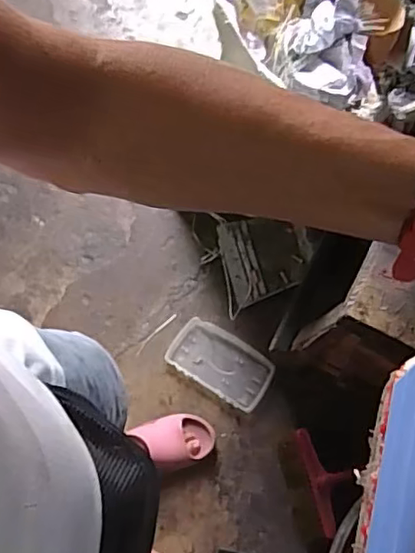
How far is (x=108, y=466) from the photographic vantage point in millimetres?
471

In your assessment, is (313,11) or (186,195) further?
(313,11)

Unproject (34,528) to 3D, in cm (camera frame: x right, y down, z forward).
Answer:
(-9.6, 14.0, 32.9)

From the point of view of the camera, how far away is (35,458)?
0.35 meters

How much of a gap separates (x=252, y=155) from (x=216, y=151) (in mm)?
18

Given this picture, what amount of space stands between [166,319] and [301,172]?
123.9 centimetres

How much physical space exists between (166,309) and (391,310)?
84.3 centimetres

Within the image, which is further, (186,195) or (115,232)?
(115,232)

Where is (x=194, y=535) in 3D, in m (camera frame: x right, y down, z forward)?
(-0.030, 0.586, 1.324)

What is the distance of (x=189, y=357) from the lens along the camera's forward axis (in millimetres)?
1477

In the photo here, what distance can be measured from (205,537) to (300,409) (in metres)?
0.37

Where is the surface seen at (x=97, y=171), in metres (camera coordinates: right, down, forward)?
(-0.055, -0.053, 0.312)

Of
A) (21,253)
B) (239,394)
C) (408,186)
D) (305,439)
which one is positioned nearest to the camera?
(408,186)

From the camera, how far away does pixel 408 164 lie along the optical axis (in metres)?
0.30

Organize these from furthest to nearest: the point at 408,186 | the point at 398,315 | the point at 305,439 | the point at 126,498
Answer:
the point at 305,439 → the point at 398,315 → the point at 126,498 → the point at 408,186

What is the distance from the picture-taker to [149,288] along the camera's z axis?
1560 mm

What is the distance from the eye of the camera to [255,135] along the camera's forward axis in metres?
0.30

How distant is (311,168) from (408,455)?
29.6cm

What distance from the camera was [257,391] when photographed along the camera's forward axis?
143.4cm

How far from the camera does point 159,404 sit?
4.700 ft

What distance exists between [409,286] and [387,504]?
0.35 metres

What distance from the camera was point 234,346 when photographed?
1.48m

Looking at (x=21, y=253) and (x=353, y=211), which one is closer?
(x=353, y=211)
